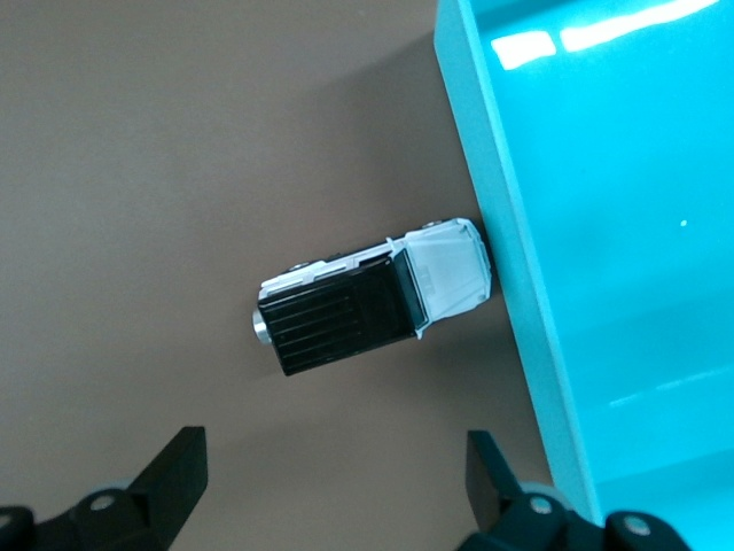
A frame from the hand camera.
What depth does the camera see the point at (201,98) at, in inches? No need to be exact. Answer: 10
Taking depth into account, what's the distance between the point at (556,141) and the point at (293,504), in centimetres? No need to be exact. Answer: 28
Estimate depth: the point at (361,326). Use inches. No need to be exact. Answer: 9
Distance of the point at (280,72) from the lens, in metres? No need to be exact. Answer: 0.24
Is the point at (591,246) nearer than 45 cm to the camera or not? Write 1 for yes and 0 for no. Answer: 1
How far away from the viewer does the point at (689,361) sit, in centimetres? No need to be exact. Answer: 28
